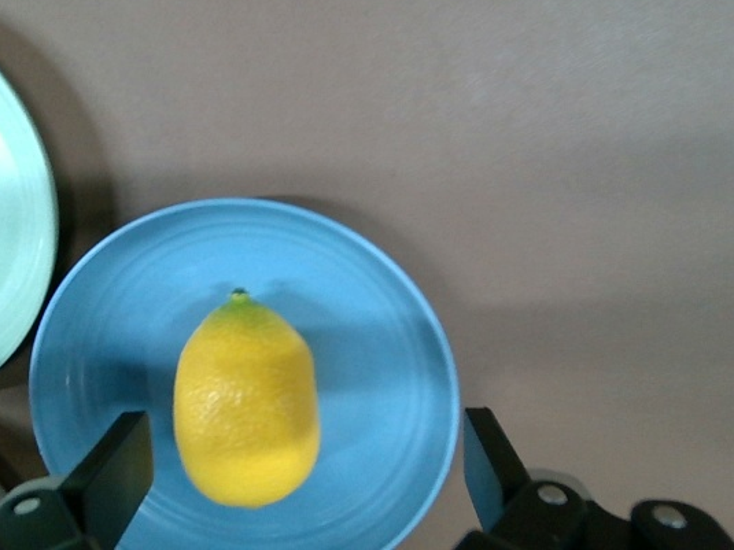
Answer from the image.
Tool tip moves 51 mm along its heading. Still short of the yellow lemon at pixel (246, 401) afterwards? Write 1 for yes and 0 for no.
0
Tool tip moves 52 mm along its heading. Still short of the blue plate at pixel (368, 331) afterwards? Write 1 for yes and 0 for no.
1
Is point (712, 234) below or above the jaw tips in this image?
Above.
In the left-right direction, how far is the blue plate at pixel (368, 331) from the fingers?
23 mm right.
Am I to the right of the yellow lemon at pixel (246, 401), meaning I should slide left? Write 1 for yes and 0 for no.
1
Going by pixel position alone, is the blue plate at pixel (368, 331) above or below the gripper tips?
Above.
